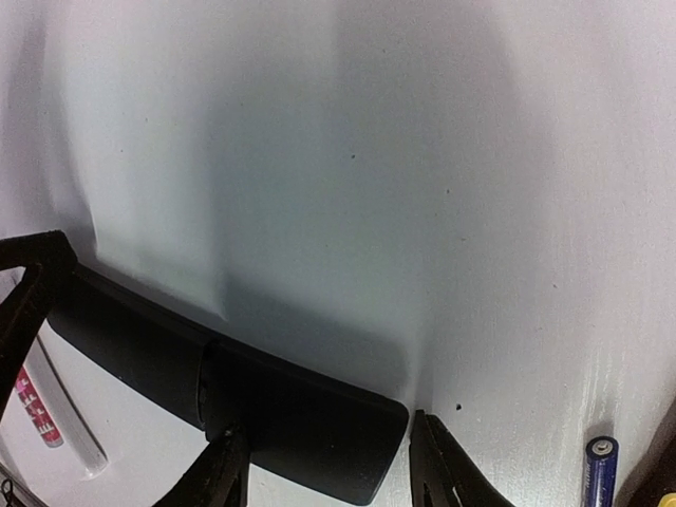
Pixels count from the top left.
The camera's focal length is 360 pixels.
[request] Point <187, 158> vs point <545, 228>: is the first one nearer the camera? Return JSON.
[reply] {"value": false}
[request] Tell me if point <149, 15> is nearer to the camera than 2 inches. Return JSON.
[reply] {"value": false}
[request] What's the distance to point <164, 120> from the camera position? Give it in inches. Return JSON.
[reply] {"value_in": 4.0}
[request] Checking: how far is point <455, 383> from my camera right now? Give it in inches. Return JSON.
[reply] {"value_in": 3.5}
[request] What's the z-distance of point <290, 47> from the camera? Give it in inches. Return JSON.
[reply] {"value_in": 3.4}
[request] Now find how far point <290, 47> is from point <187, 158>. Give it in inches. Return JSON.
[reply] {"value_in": 1.8}
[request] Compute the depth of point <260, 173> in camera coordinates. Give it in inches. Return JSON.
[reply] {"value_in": 3.8}
